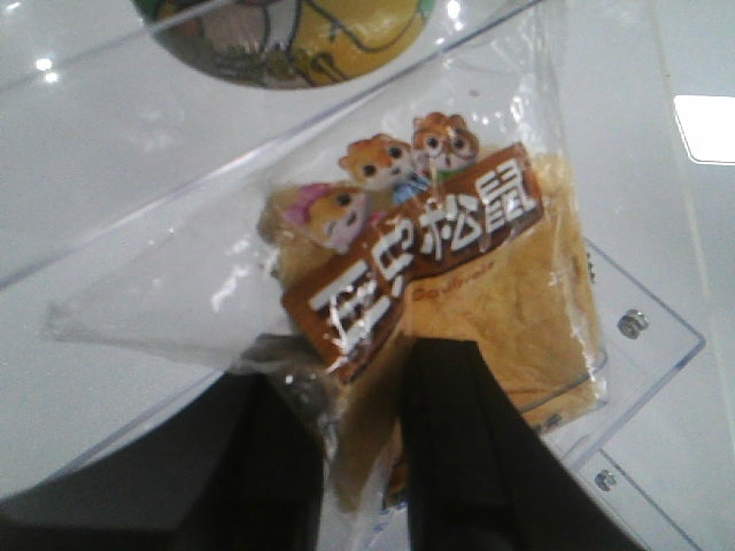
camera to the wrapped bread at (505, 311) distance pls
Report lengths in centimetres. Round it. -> 13 centimetres
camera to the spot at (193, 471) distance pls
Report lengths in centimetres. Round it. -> 7 centimetres
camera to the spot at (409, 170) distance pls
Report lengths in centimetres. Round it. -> 11 centimetres
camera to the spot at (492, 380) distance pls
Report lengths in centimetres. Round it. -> 10 centimetres
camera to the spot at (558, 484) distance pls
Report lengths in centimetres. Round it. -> 8 centimetres
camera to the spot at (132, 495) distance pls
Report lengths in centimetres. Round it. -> 7 centimetres
